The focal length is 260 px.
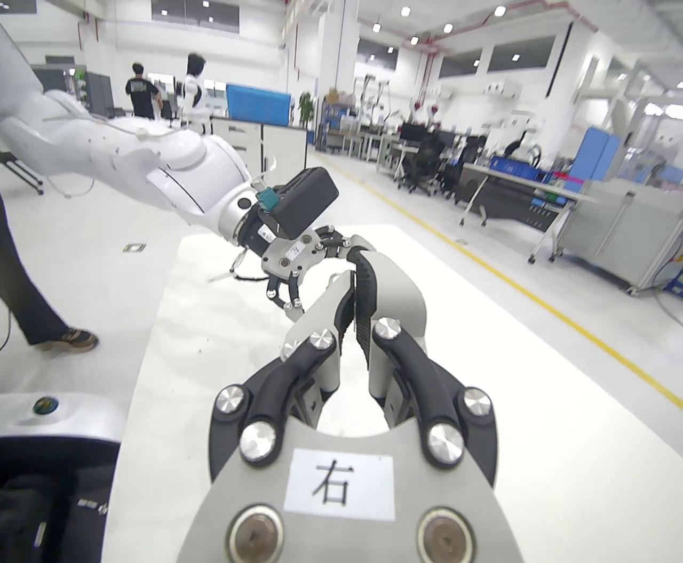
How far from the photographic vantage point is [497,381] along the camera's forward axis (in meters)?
0.339

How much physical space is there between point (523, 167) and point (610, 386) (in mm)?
2243

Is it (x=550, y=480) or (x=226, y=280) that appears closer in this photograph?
(x=550, y=480)

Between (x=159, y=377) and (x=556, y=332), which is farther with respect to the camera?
(x=556, y=332)

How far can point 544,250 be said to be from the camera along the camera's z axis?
2.896 meters

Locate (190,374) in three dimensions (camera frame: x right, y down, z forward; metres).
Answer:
(-0.198, 0.134, 0.305)

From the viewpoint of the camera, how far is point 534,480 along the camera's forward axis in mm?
235

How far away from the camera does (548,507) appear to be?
21.3cm

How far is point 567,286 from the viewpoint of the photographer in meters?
2.205

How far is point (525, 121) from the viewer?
139.75 inches

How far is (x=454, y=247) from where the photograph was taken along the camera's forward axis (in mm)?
2703

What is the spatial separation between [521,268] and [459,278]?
2.313 metres

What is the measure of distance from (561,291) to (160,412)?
2.733 metres

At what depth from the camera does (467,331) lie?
42.1 cm

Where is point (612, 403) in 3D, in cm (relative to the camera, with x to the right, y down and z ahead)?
(35.9, 18.6, 31.5)

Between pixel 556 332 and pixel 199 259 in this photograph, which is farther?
pixel 556 332

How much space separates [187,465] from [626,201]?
344.0 cm
